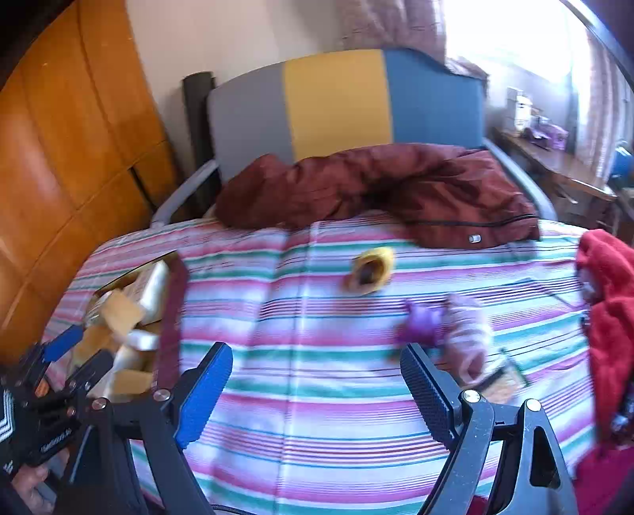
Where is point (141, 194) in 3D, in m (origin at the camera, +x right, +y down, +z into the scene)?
(-0.937, -0.448, 1.009)

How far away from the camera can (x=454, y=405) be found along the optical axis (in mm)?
65

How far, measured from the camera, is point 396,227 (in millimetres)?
390

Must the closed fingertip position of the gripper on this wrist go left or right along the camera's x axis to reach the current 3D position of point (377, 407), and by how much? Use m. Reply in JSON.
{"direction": "right", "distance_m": 0.062}

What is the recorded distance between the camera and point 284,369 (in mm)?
261

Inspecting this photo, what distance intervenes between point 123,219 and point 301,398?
1.246 meters

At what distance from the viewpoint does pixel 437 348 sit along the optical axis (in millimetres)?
249

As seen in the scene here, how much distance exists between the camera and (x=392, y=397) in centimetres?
22.2

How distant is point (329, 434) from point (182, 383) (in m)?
0.183

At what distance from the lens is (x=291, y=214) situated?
395 mm

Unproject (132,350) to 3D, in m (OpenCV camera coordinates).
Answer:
(-0.264, 0.104, 0.265)

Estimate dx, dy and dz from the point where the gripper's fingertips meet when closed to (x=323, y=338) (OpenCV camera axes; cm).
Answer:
(0.8, 3.5, 15.2)

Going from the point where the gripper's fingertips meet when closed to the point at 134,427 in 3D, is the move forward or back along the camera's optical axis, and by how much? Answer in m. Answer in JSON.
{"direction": "back", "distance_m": 0.075}

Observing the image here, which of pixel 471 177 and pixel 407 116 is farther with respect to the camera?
pixel 407 116

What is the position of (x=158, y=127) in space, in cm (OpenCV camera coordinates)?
(-93.8, -89.7, 101.6)

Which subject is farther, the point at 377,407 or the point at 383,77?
the point at 383,77

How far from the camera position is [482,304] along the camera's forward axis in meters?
0.272

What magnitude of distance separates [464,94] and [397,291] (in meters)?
0.844

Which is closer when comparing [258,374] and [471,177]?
[258,374]

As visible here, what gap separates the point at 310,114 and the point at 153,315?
82.4 cm

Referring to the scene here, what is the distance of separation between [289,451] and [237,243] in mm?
356

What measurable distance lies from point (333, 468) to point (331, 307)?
0.194 m

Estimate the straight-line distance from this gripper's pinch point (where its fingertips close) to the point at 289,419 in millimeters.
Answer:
145

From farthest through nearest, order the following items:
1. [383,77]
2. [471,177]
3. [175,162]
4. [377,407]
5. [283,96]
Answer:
[175,162] → [283,96] → [383,77] → [471,177] → [377,407]

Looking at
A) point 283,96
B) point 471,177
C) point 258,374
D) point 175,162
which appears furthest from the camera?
point 175,162

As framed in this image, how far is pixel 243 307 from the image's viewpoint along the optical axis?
13.19 inches

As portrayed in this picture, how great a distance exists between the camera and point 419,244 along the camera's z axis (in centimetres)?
35.9
